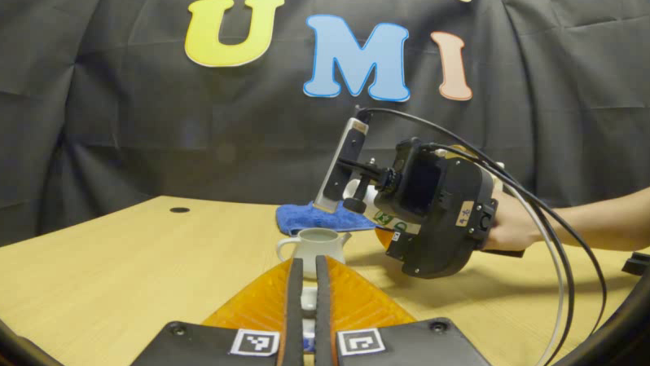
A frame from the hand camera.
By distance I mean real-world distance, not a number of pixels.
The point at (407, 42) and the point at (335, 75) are 12.4 in apart.
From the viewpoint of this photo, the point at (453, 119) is 33.9 in away.
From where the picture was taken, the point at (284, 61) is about 29.2 in away.
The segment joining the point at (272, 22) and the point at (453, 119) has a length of 29.5 in.
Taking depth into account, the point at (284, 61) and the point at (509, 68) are 37.7 in apart.
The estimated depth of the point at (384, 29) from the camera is 29.7 in.
